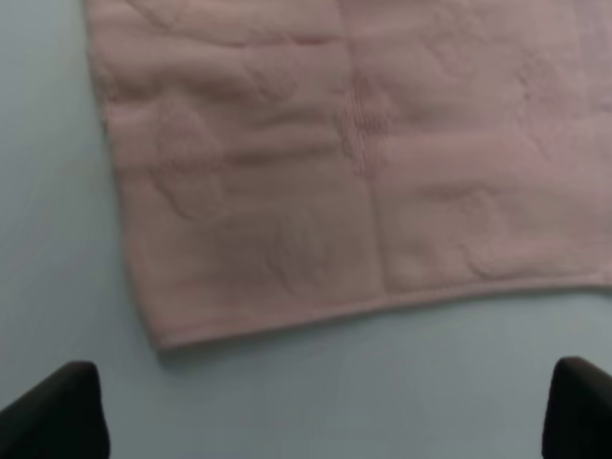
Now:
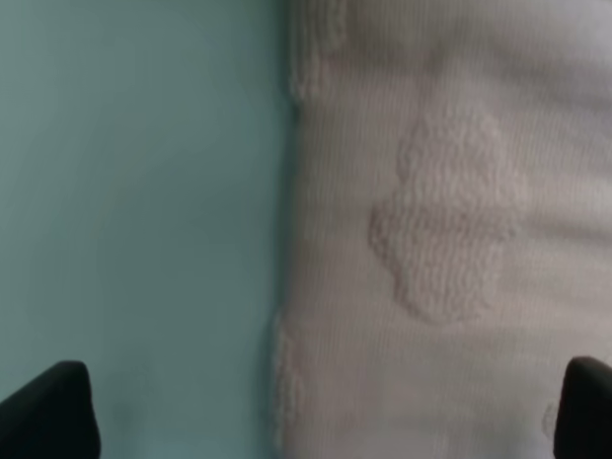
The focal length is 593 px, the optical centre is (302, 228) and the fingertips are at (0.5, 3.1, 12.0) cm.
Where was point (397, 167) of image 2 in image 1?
[154, 142]
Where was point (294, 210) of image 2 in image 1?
[114, 178]
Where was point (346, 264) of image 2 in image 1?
[145, 198]
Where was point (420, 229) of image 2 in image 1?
[175, 172]
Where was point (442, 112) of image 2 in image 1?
[169, 114]
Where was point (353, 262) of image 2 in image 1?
[148, 196]
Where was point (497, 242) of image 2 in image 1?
[214, 173]
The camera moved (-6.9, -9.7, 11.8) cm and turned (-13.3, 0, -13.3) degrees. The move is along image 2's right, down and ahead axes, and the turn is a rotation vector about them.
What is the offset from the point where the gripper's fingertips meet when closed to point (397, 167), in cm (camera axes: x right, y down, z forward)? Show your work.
Same point in image 1: (154, 142)
Lens distortion: small
Without the rotation = (154, 142) rotated by (13.3, 0, 13.3) degrees = (186, -40)
Disparity in x = 186 - 397 = -211 px
Pixels from centre = 186 - 302 = -116 px
Depth = (focal length * move right - pixels from centre * move ahead) / disparity = (593 * (-6.9) - (-116) * 11.8) / (-211) = (-4091.7 - (-1368.8)) / (-211) = -2722.9 / (-211) = 12.9 cm
Right of the camera = (x - centre x) * depth / focal length = (397 - 302) * 12.9 / 593 = 2.1 cm
Down from the camera = (y - centre y) * depth / focal length = (167 - 228) * 12.9 / 593 = -1.3 cm
Offset = (right, down, depth) - fingertips = (2.1, -1.3, 12.9) - (0.5, 3.1, 12.0) = (1.6, -4.4, 0.9) cm
Between the fingers? no
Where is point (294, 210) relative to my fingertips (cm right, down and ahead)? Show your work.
Same point in image 1: (114, 178)
Lens distortion: small
Without the rotation = (114, 178) rotated by (13.3, 0, 13.3) degrees = (137, -10)
Disparity in y = -10 - 210 = -220 px
Pixels from centre = -10 - 228 = -238 px
Depth = (focal length * move down - pixels from centre * move ahead) / disparity = (593 * (-9.7) - (-238) * 11.8) / (-220) = (-5752.1 - (-2808.4)) / (-220) = -2943.7 / (-220) = 13.4 cm
Right of the camera = (x - centre x) * depth / focal length = (294 - 302) * 13.4 / 593 = -0.2 cm
Down from the camera = (y - centre y) * depth / focal length = (210 - 228) * 13.4 / 593 = -0.4 cm
Offset = (right, down, depth) - fingertips = (-0.2, -0.4, 13.4) - (0.5, 3.1, 12.0) = (-0.7, -3.5, 1.4) cm
Between the fingers? no
